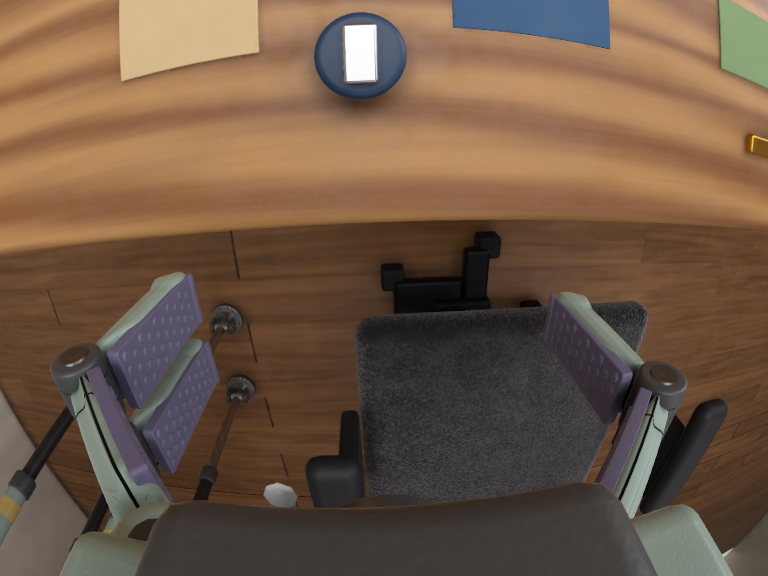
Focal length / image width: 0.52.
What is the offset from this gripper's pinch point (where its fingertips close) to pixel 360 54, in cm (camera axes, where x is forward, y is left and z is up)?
(2.6, 0.8, 11.8)

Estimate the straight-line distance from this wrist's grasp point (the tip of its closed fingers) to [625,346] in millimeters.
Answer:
79

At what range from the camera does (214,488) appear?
1437 millimetres

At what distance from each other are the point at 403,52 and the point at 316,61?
0.133 feet

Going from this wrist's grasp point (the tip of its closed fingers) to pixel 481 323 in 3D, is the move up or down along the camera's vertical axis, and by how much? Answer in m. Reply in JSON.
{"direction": "down", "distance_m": 0.041}

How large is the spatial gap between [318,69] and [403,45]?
4.1 cm

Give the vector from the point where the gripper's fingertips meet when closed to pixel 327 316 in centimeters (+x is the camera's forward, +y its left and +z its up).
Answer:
(96.4, 15.5, -6.7)

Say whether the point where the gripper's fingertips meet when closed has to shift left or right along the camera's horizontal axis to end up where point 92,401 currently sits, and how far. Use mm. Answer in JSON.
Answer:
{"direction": "left", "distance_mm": 56}

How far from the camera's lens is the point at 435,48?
0.186 metres

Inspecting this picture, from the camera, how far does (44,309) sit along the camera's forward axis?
104.6 cm

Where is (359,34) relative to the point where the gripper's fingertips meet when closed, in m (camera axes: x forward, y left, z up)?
(0.021, 0.008, 0.126)

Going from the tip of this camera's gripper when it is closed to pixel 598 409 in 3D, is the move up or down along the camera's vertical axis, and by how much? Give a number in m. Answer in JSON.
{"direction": "down", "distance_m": 0.022}

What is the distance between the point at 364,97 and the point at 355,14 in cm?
4.1

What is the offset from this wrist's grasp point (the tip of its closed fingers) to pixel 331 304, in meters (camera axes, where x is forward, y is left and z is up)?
(0.948, 0.141, -0.033)

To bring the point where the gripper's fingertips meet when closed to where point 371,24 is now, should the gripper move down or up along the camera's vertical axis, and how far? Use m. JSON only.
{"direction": "up", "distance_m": 0.131}

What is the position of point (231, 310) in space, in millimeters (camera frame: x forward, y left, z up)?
(1051, 425, -63)

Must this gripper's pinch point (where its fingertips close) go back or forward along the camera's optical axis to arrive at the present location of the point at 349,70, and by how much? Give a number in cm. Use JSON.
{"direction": "forward", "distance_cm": 2.9}

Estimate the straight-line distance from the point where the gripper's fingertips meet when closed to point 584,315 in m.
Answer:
0.068

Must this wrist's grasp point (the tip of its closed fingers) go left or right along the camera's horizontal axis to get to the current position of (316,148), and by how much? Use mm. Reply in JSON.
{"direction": "left", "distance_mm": 35}

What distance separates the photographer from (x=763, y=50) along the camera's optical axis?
0.168 metres
